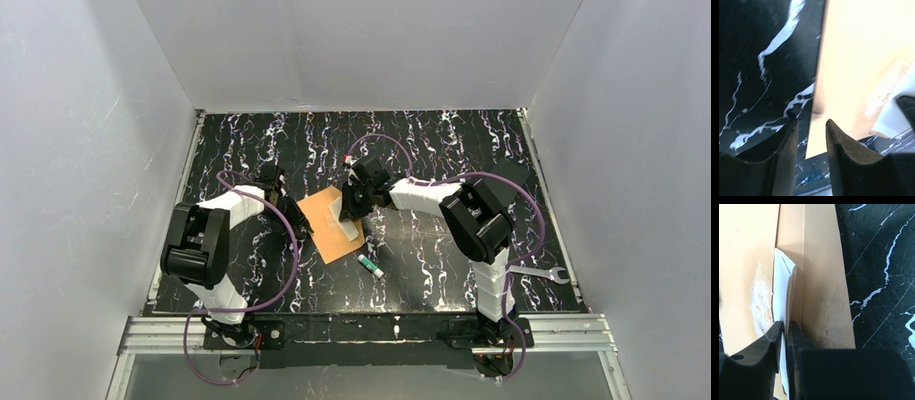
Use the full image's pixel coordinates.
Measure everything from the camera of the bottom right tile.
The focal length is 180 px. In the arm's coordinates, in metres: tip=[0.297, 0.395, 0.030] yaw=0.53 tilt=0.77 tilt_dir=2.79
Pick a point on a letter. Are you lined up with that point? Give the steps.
Letter: pixel (783, 289)
Going straight down, the gripper lands at: (789, 321)
Offset right in the picture ~ 0.002 m
Offset up in the picture ~ 0.030 m
Picture right, in the arm's axes = (cos(yaw), sin(yaw)) = (cos(0.53), sin(0.53)) = (0.863, 0.506)
Picture up, in the arm's axes = (-sin(yaw), cos(yaw)) = (-0.506, 0.863)
Move = offset right * picture right + offset up * picture up = 0.002 * (0.863, 0.506) + 0.030 * (-0.506, 0.863) = (-0.013, 0.027) m
Target = tip + move = (0.297, 0.395) + (-0.013, 0.027) = (0.284, 0.422) m
Distance to move = sqrt((-0.013)**2 + 0.027**2) = 0.030 m
Lined up (within 0.02 m)? 0.030 >= 0.02, so no
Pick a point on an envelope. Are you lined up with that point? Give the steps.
Envelope: pixel (738, 265)
Going straight down, the gripper lands at: (789, 321)
Offset right in the picture ~ -0.053 m
Offset up in the picture ~ 0.045 m
Picture right, in the arm's axes = (cos(yaw), sin(yaw)) = (cos(0.53), sin(0.53)) = (0.863, 0.506)
Picture up, in the arm's axes = (-sin(yaw), cos(yaw)) = (-0.506, 0.863)
Move = offset right * picture right + offset up * picture up = -0.053 * (0.863, 0.506) + 0.045 * (-0.506, 0.863) = (-0.069, 0.012) m
Target = tip + move = (0.297, 0.395) + (-0.069, 0.012) = (0.228, 0.407) m
Distance to move = sqrt((-0.069)**2 + 0.012**2) = 0.070 m
Lined up (within 0.02 m)? 0.070 >= 0.02, so no
